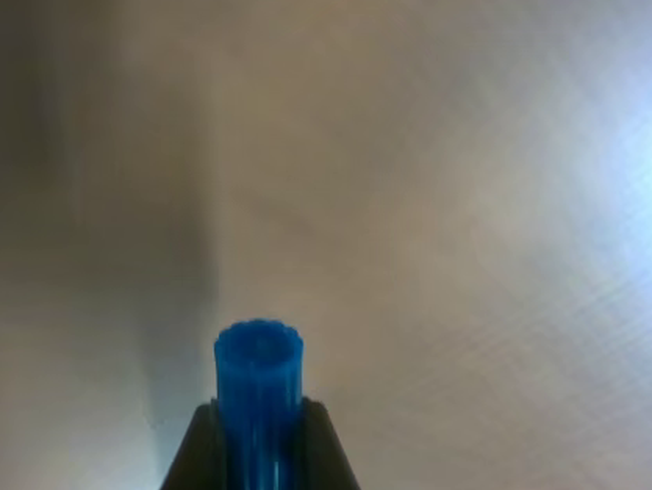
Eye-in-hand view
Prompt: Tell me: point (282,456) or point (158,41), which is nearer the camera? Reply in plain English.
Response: Between point (282,456) and point (158,41), the one closer to the camera is point (282,456).

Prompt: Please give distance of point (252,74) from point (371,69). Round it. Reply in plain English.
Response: In the real scene, point (252,74) and point (371,69) are separated by 1 inch, point to point.

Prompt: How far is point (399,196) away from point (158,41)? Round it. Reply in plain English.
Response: The actual distance between point (399,196) and point (158,41) is close to 3 inches.

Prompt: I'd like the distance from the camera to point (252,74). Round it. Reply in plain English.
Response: The range from the camera to point (252,74) is 5 inches.

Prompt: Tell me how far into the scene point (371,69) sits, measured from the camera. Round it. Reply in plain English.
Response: Looking through the camera, point (371,69) is about 5 inches away.

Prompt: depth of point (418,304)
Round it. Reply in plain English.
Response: From where the picture was taken, point (418,304) is about 5 inches away.

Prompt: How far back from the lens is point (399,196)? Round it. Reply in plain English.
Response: Point (399,196) has a depth from the camera of 5 inches.

